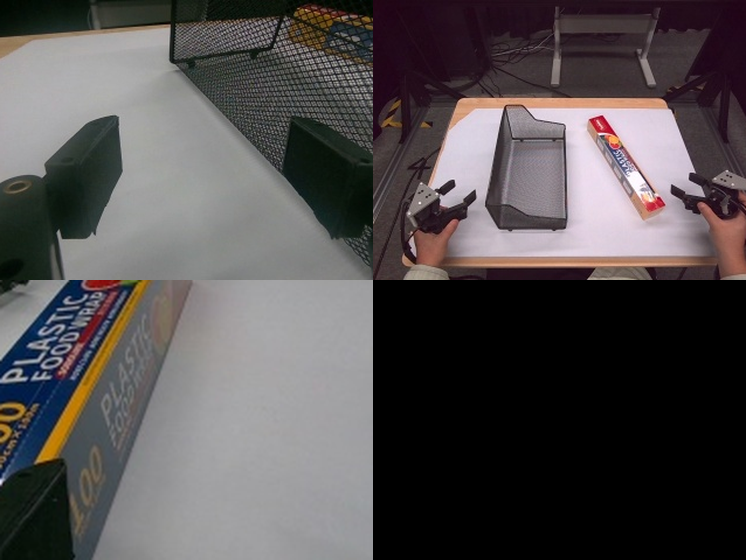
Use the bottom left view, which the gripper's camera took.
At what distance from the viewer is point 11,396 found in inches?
7.09

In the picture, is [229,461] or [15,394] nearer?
[15,394]

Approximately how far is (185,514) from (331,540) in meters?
0.063

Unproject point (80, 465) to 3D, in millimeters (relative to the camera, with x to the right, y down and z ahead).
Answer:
(-41, 18, 171)

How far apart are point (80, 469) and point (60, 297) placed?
0.125 meters

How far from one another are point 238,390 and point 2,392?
0.430 ft

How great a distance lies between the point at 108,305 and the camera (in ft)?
0.768

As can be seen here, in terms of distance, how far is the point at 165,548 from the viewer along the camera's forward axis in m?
0.183

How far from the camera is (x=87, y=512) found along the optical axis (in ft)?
0.587

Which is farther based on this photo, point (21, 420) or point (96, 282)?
point (96, 282)

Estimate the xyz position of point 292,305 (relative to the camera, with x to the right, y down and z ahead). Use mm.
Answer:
(80, -85, 335)

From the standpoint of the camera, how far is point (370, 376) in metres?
0.261

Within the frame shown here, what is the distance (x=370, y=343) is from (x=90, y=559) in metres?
0.218

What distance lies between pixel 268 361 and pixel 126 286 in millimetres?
98

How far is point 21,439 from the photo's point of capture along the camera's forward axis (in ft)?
0.518

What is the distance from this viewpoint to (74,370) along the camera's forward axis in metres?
0.190

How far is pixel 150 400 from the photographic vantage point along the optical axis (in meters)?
0.263

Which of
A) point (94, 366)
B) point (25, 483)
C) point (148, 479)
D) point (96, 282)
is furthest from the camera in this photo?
point (96, 282)

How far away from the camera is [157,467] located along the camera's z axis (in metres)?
0.220

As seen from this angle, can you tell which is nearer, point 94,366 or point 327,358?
point 94,366

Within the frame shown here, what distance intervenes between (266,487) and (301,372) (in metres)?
0.095

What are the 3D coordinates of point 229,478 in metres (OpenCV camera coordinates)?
(0.021, 0.028, 0.210)

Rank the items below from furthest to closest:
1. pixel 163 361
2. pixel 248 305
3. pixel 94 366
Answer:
1. pixel 248 305
2. pixel 163 361
3. pixel 94 366
